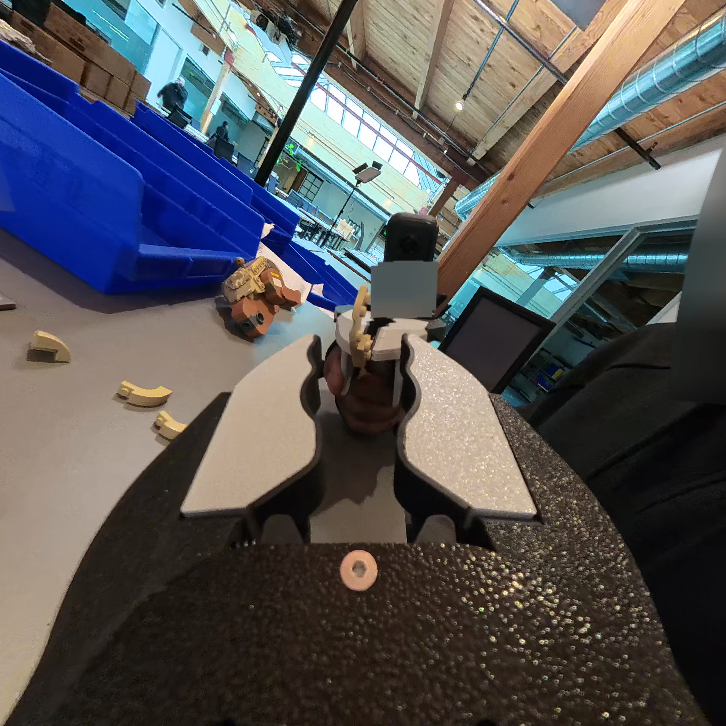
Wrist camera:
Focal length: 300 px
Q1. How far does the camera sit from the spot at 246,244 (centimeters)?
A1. 40.8 centimeters from the camera.

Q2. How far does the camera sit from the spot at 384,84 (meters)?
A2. 4.592 meters, roughly.

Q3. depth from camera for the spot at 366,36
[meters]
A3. I'd estimate 4.365 meters.

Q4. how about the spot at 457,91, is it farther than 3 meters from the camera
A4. Yes.

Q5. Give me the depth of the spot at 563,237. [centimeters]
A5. Around 361.3 centimeters.

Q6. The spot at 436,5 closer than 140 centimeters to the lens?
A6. No.

